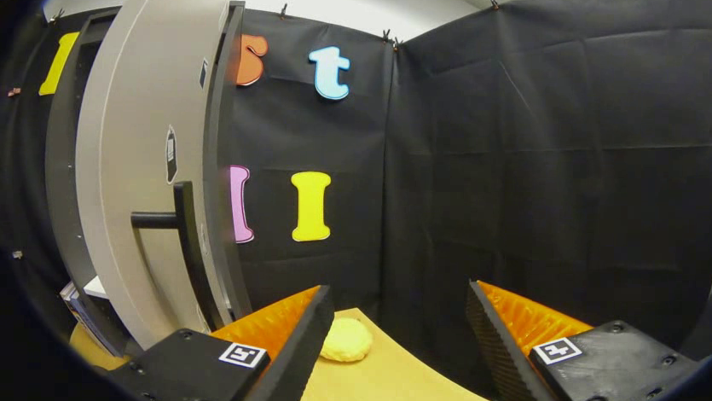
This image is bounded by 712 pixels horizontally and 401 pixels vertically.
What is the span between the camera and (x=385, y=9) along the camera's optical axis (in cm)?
123.5

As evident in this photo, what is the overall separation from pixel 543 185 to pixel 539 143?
0.125m

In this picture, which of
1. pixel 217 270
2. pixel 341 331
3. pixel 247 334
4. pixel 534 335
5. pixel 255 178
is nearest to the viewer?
pixel 534 335

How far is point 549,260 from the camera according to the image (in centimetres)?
56.7

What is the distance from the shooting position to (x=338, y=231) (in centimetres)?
114.8

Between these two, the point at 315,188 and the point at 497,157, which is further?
the point at 315,188

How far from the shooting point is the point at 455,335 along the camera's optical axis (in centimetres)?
88.7

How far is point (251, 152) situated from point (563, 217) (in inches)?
39.42

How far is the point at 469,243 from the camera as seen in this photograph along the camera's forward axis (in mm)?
816

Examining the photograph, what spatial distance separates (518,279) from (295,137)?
0.934 m

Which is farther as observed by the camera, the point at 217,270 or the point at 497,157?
the point at 497,157

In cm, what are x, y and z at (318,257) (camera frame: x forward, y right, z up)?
(112.3, -16.2, -27.2)

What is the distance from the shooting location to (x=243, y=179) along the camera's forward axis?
920 mm

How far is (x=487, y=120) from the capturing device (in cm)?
70.9

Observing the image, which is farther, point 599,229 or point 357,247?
point 357,247

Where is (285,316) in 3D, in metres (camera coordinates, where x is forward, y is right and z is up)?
(0.124, -0.037, -0.067)

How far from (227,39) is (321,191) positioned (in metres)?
0.788

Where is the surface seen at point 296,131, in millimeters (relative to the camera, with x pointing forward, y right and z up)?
(990, -233, 288)

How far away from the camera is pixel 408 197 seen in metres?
1.077

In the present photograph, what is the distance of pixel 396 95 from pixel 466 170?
555mm

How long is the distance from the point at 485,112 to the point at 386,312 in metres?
1.130

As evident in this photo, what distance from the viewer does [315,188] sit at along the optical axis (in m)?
1.071

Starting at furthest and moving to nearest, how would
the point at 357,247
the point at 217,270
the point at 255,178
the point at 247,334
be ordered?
the point at 357,247
the point at 255,178
the point at 217,270
the point at 247,334
